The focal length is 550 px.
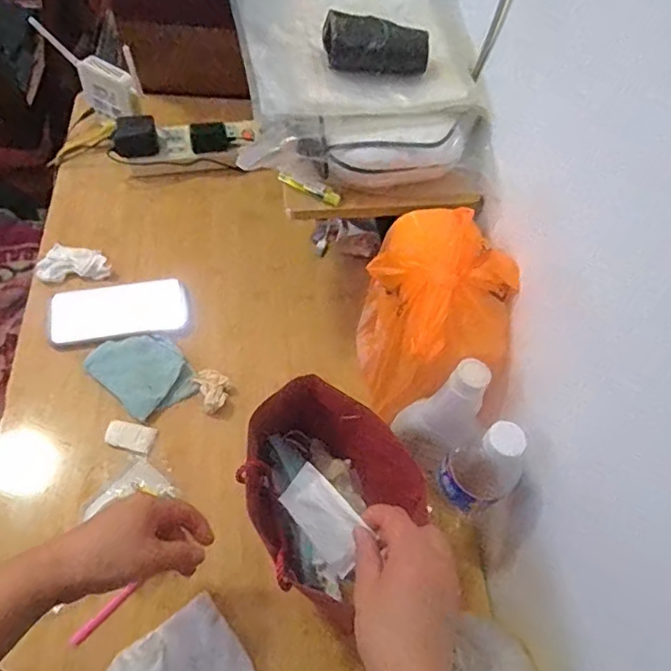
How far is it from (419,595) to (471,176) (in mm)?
436

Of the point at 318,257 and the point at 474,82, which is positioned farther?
the point at 318,257

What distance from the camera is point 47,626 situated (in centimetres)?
52.4

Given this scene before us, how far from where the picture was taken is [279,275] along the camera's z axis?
80.8cm

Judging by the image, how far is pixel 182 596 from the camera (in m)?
0.55

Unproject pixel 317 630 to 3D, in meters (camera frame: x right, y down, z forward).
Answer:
(-0.018, 0.289, 0.538)

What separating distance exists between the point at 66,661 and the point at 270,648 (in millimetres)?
190

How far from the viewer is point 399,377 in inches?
23.36

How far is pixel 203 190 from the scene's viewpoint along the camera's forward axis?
862 mm

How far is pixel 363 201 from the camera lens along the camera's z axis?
602 mm

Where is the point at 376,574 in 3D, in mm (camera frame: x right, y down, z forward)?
(29, 169, 388)

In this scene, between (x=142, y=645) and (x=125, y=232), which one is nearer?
(x=142, y=645)

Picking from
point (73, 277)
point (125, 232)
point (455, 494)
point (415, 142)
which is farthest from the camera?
point (125, 232)

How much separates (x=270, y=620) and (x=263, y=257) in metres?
0.49

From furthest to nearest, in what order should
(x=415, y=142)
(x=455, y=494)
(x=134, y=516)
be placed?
(x=415, y=142) > (x=455, y=494) > (x=134, y=516)

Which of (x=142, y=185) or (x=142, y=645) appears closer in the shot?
(x=142, y=645)

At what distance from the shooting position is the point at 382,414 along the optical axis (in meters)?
0.65

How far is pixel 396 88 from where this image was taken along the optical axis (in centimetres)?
58.9

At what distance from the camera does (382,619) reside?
1.187ft

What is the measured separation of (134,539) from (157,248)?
49.8 cm

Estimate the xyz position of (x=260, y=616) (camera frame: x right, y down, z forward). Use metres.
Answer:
(-0.074, 0.281, 0.548)

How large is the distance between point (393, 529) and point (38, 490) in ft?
1.39

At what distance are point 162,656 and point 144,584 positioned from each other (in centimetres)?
7.1
